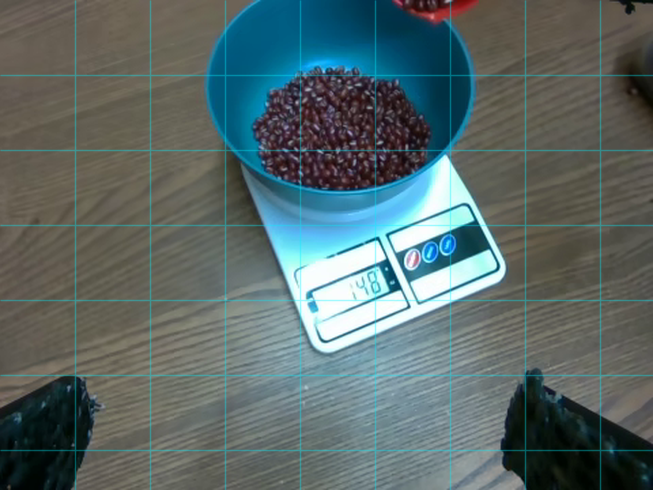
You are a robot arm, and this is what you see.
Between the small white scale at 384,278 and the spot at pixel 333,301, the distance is 1.6 in.
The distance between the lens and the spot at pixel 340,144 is 12.2 in.
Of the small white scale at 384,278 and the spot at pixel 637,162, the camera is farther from the spot at pixel 637,162.
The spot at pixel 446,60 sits 11.8 in from the camera.
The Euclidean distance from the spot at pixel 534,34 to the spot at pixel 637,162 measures 6.0 in.
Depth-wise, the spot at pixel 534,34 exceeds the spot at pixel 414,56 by 3.9 in.
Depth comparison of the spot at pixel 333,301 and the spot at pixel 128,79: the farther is the spot at pixel 128,79.
